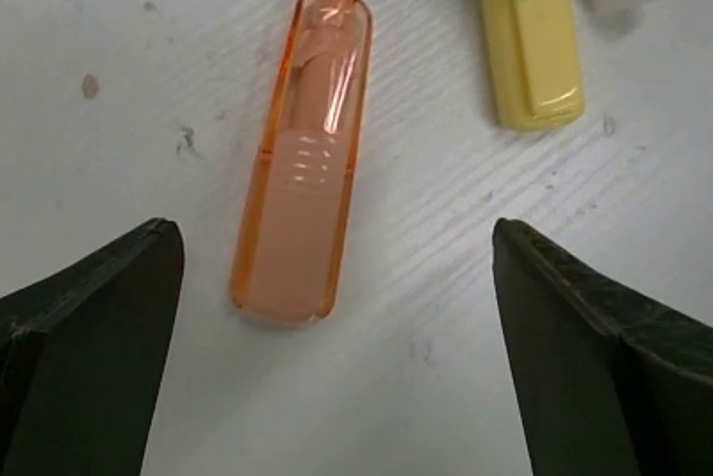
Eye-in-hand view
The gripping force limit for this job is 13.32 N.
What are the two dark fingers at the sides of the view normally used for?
They are used to grip and pick up objects.
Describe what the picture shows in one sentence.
Two dark gripper fingers reach over a scuffed white surface with a translucent orange plastic item and part of a yellow one on it.
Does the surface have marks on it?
Yes, there are several dark marks and scuffs on it.
For the next grasp on the yellow highlighter pen near (523, 4), shift left or shift right? Return JSON.
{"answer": "right"}
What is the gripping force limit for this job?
The gripping force limit is 13.32 N.
